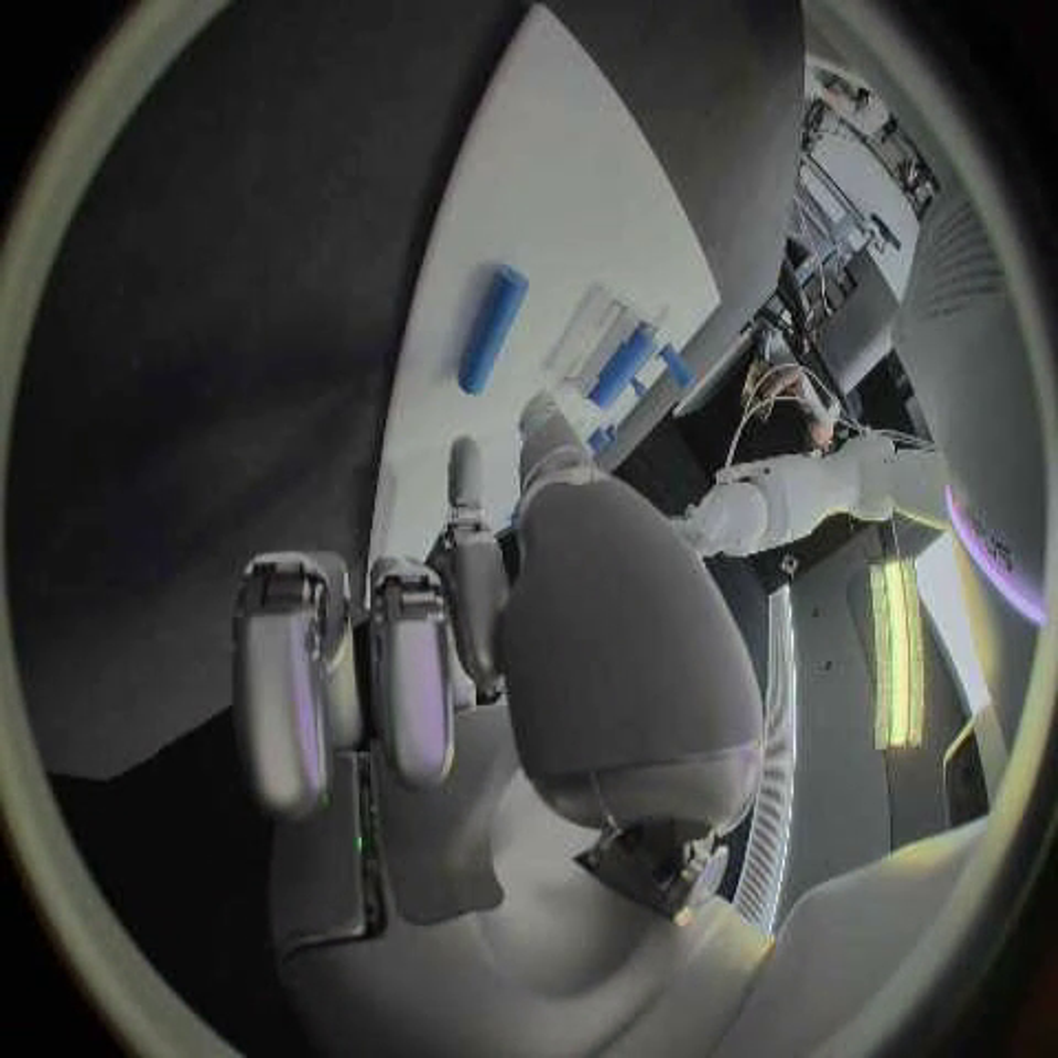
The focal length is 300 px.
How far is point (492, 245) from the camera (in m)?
0.095
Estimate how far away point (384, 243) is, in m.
0.073
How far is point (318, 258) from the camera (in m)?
0.062
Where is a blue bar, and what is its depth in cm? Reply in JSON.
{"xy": [494, 325], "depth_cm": 10.9}
